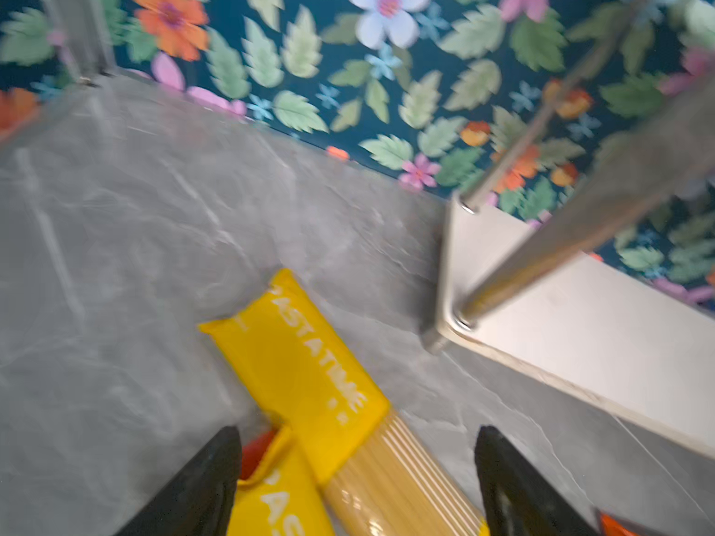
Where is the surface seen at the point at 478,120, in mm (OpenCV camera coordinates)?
(169, -193, 425)

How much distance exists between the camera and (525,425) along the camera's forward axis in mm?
326

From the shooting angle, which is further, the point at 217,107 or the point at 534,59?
the point at 217,107

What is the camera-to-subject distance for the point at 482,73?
38.3 centimetres

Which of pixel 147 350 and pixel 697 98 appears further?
pixel 147 350

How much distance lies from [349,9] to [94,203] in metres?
0.33

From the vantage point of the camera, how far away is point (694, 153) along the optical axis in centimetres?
13.6

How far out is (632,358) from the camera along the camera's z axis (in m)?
0.34

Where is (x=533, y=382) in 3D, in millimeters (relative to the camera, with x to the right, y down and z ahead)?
(208, 127, 360)

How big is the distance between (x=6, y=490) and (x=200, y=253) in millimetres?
191

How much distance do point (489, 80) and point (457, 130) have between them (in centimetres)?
6.9

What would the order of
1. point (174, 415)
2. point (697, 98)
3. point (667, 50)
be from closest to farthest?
1. point (697, 98)
2. point (174, 415)
3. point (667, 50)

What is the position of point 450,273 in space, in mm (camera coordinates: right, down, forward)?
(94, 5, 311)

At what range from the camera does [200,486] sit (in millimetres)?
66

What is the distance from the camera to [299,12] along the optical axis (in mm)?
365

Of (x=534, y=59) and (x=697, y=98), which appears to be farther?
(x=534, y=59)

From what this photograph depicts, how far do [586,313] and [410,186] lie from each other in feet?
0.94

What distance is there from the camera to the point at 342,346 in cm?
28.3

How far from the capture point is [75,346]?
0.24 metres

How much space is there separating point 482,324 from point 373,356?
11.0 cm

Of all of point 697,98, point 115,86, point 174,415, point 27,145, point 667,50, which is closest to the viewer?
point 697,98

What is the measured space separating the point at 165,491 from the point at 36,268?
0.976ft

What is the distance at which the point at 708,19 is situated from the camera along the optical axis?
0.32 metres
